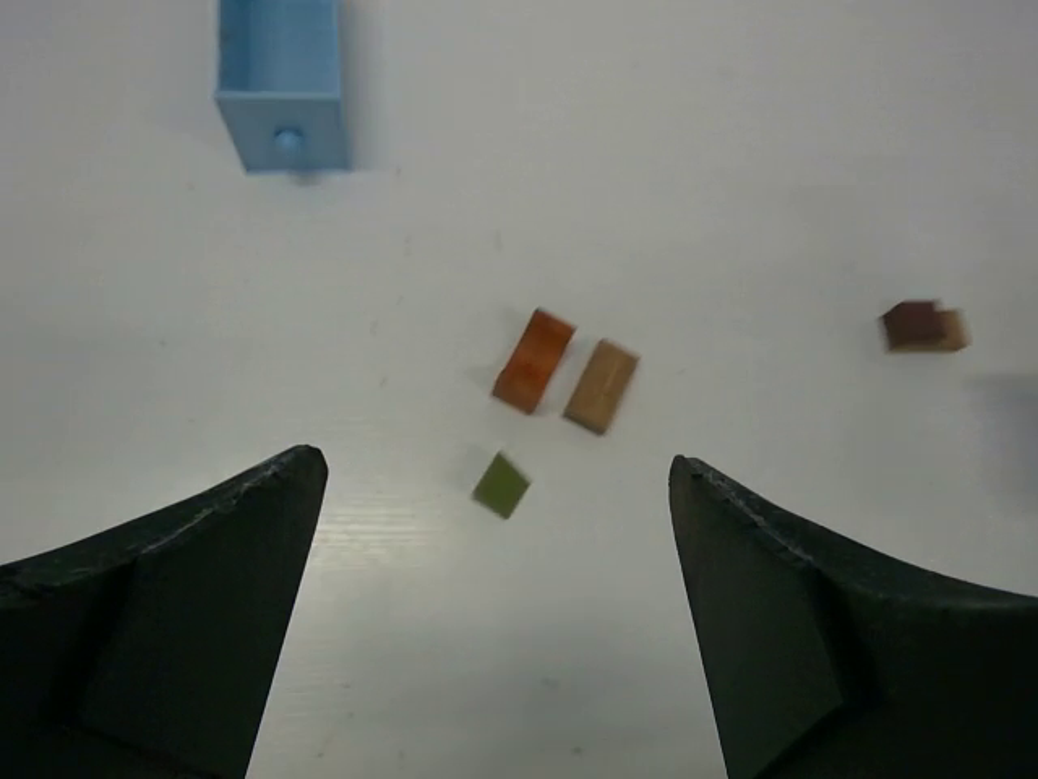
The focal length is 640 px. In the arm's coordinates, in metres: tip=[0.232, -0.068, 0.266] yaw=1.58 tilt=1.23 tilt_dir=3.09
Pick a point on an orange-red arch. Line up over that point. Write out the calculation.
Orange-red arch: at (534, 359)
Going straight down, the gripper lands at: (435, 560)
Offset right in the image ≈ 0.057 m
Offset up in the image ≈ 0.128 m
Image right, in the arm's axes = (cos(yaw), sin(yaw)) = (cos(1.58), sin(1.58)) = (-0.009, 1.000)
Image up, in the arm's axes = (-sin(yaw), cos(yaw)) = (-1.000, -0.009)
Move = offset right · image right + offset up · image up = 0.057 · (-0.009, 1.000) + 0.128 · (-1.000, -0.009) = (-0.129, 0.056) m
Goal = tip + move = (0.232, -0.068) + (-0.129, 0.056) = (0.103, -0.012) m
Length of the move = √((-0.129)² + 0.056²) = 0.141 m
Already lined up (within 0.02 m)? 0.141 ≥ 0.02, so no
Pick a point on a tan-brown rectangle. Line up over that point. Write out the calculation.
Tan-brown rectangle: at (599, 385)
Going straight down, the gripper lands at: (435, 560)
Offset right in the image ≈ 0.100 m
Offset up in the image ≈ 0.113 m
Image right, in the arm's axes = (cos(yaw), sin(yaw)) = (cos(1.58), sin(1.58)) = (-0.009, 1.000)
Image up, in the arm's axes = (-sin(yaw), cos(yaw)) = (-1.000, -0.009)
Move = offset right · image right + offset up · image up = 0.100 · (-0.009, 1.000) + 0.113 · (-1.000, -0.009) = (-0.114, 0.099) m
Goal = tip + move = (0.232, -0.068) + (-0.114, 0.099) = (0.118, 0.031) m
Length of the move = √((-0.114)² + 0.099²) = 0.151 m
Already lined up (within 0.02 m)? 0.151 ≥ 0.02, so no
